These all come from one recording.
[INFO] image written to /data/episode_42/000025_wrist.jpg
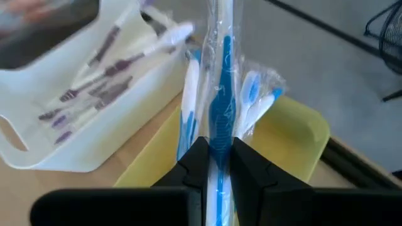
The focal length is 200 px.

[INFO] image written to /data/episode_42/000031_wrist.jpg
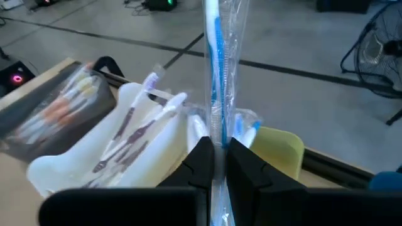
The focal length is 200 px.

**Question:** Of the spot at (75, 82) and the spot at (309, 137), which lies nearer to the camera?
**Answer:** The spot at (75, 82)

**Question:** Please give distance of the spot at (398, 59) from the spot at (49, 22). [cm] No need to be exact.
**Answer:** Around 534 cm

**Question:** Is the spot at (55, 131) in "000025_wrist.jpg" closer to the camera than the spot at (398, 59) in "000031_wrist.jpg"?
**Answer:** Yes

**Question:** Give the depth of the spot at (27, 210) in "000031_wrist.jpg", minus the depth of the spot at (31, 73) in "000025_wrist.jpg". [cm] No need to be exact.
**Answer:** 8 cm

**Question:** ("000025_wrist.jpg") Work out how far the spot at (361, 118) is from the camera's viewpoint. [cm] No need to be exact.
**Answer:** Around 113 cm

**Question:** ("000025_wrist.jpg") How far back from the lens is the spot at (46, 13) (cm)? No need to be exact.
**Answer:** Around 29 cm

